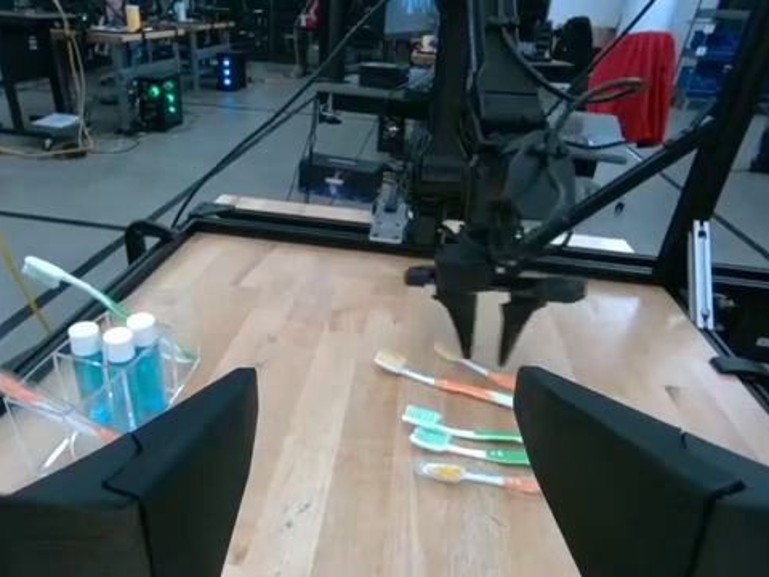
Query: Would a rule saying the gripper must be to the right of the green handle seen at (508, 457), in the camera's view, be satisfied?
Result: no
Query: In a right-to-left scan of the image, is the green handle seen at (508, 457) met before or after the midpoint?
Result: before
